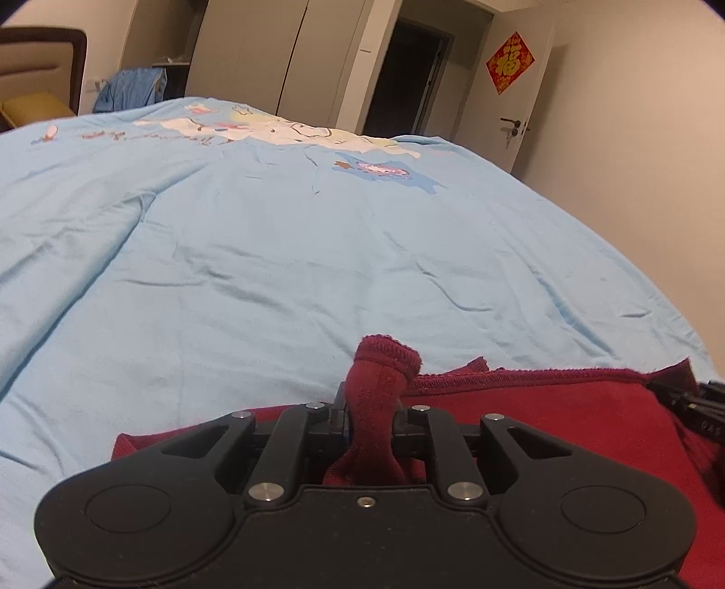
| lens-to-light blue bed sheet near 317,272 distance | 25.6 centimetres |
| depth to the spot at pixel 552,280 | 38.8 centimetres |
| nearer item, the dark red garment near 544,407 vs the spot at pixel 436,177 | the dark red garment near 544,407 |
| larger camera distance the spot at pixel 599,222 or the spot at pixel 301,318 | the spot at pixel 599,222 |
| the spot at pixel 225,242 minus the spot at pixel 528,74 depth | -142.3 centimetres |
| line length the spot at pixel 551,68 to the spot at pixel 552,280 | 267.3 centimetres |
